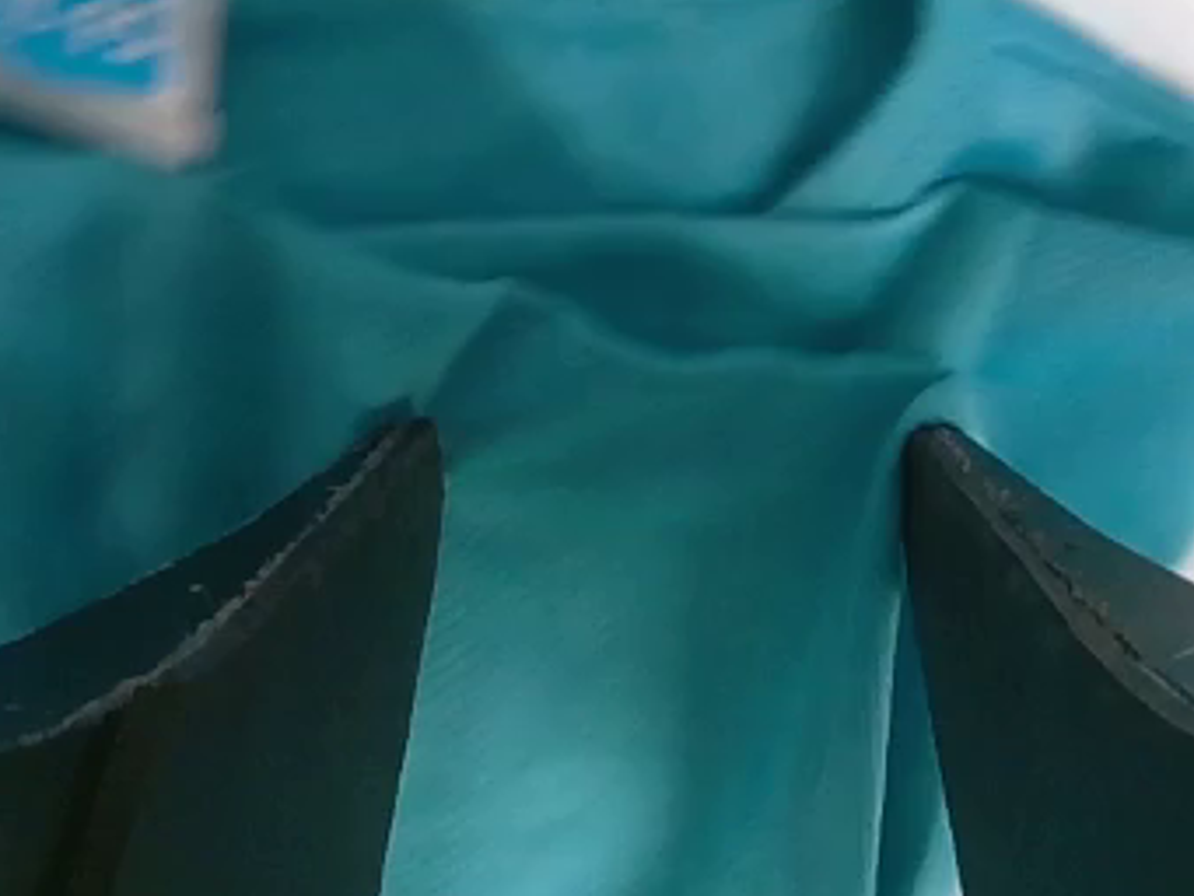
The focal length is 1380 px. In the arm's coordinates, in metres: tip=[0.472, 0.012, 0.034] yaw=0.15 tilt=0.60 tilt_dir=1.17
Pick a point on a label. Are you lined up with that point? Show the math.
Label: pixel (50, 29)
Where the gripper would land if it went straight down: (650, 432)
Error right in the image: about -0.055 m
Error up in the image: about 0.048 m
Image right, in the arm's axes = (cos(yaw), sin(yaw)) = (cos(0.15), sin(0.15)) = (0.989, 0.149)
Image up, in the arm's axes = (-sin(yaw), cos(yaw)) = (-0.149, 0.989)
Move = error right * image right + error up * image up = -0.055 * (0.989, 0.149) + 0.048 * (-0.149, 0.989) = (-0.062, 0.039) m
Goal = tip + move = (0.472, 0.012) + (-0.062, 0.039) = (0.410, 0.051) m
Length of the move = sqrt((-0.062)^2 + 0.039^2) = 0.073 m
Lined up (within 0.02 m)? 0.073 >= 0.02, so no
